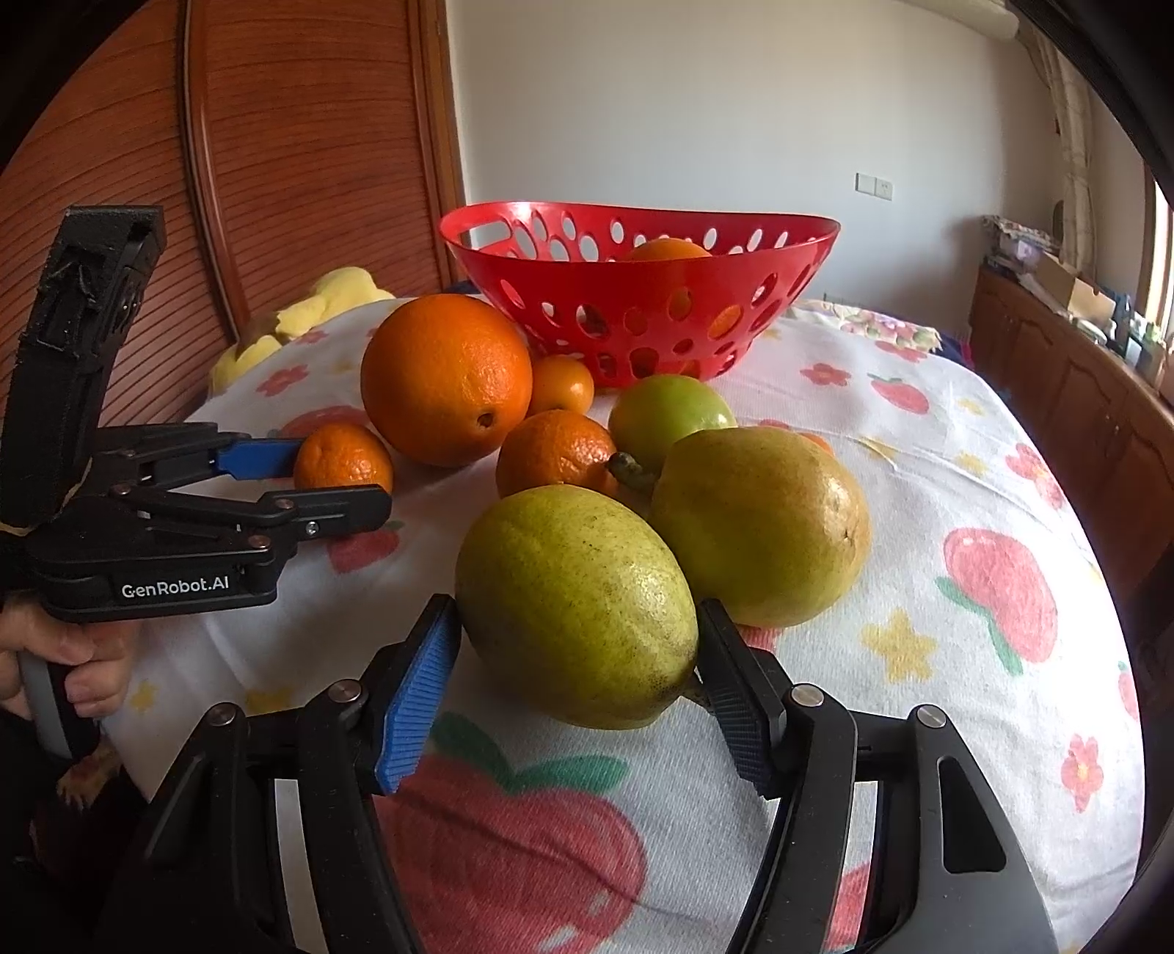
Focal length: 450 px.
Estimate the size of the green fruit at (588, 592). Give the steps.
Real size ~ 5.0 cm
Endpoints: (512, 690), (644, 522)
Size in the image = sqrt((644 - 512)**2 + (690 - 522)**2) = 214 px
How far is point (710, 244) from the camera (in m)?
0.315
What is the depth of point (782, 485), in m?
0.105
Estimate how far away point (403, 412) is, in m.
0.166
